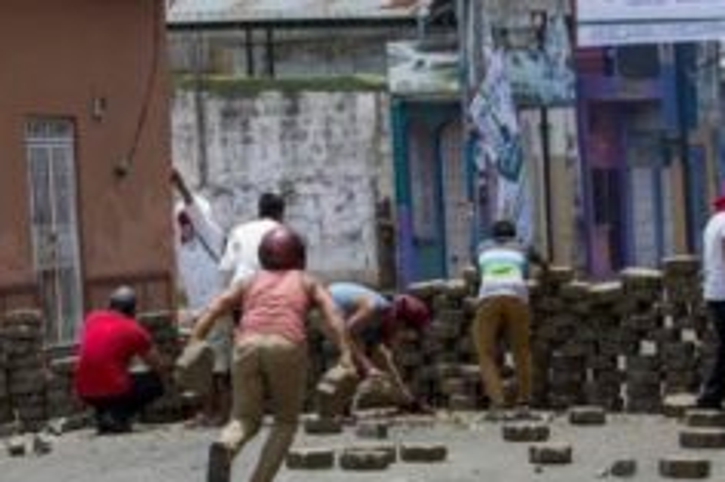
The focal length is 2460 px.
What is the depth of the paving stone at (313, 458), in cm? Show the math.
Endpoints: (286, 459), (335, 459)
True size ≈ 28.5 cm
Size in the image = 335 - 286 = 49 px
Distance from the camera = focal length * true size / size in the image = 2460 * 28.5 / 49 = 1430.8 cm
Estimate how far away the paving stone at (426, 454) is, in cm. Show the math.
Endpoints: (398, 452), (448, 453)
True size ≈ 28.7 cm
Size in the image = sqrt((448 - 398)^2 + (453 - 452)^2) = 50 px
Distance from the camera = focal length * true size / size in the image = 2460 * 28.7 / 50 = 1412.0 cm
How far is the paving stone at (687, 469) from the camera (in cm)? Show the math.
Endpoints: (658, 467), (711, 468)
True size ≈ 28.6 cm
Size in the image = sqrt((711 - 658)^2 + (468 - 467)^2) = 53 px
Distance from the camera = focal length * true size / size in the image = 2460 * 28.6 / 53 = 1327.5 cm
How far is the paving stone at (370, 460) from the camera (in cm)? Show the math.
Endpoints: (338, 459), (394, 459)
True size ≈ 31.8 cm
Size in the image = 394 - 338 = 56 px
Distance from the camera = focal length * true size / size in the image = 2460 * 31.8 / 56 = 1396.9 cm
